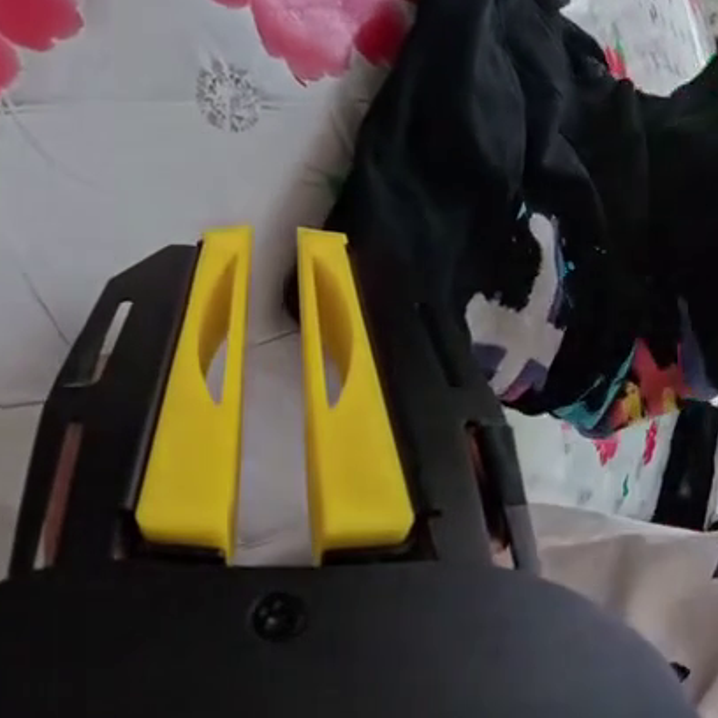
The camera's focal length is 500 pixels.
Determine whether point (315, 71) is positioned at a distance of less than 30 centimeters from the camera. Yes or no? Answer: yes
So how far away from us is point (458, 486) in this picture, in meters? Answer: 0.075
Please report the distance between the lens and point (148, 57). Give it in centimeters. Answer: 16.2
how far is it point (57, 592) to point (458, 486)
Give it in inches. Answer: 2.2
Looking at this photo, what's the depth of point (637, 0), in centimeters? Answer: 63.6
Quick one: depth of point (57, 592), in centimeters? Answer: 5.1
